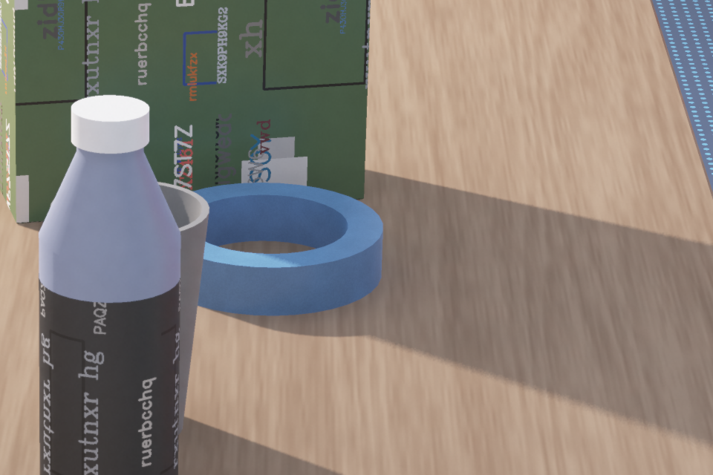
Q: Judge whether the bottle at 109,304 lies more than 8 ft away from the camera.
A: no
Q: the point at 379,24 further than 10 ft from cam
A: no
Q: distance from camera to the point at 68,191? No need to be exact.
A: Its depth is about 4 ft.
